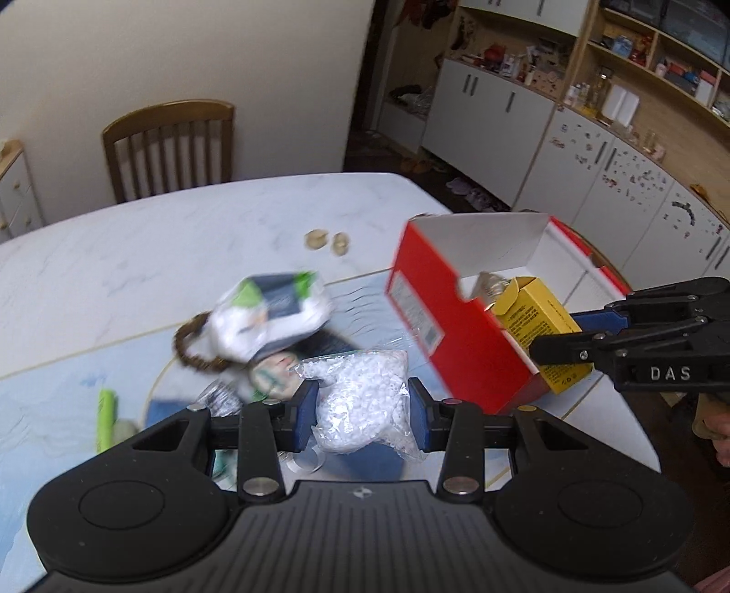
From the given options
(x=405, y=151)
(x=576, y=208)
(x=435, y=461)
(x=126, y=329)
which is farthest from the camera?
(x=405, y=151)

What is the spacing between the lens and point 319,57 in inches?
40.64

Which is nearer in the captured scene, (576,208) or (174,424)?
(174,424)

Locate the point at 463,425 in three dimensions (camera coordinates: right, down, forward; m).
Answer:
(0.029, 0.035, 0.092)

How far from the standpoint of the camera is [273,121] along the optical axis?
1144 mm

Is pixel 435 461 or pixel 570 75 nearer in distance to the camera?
pixel 435 461

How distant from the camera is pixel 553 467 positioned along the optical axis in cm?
5.9

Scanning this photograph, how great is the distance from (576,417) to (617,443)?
0.265 ft

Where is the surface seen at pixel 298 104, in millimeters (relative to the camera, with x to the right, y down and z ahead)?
(-246, -772, 1144)

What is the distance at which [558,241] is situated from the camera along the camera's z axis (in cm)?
46.8

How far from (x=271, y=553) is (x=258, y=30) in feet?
4.265

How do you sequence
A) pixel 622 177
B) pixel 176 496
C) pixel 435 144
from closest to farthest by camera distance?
pixel 176 496 → pixel 622 177 → pixel 435 144

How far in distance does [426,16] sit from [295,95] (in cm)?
224.8

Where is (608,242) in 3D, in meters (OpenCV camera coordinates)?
(1.389, -0.350, 1.541)

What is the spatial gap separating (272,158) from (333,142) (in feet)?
0.911

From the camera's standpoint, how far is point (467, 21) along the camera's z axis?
184.1 centimetres

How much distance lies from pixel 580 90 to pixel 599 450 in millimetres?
2285

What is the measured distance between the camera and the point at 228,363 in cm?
32.2

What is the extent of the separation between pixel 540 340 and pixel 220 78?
4.029 ft

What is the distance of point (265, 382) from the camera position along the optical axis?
0.270 metres

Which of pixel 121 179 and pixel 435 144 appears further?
pixel 435 144

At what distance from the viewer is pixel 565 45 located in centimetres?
150.1

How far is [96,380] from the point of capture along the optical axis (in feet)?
0.884
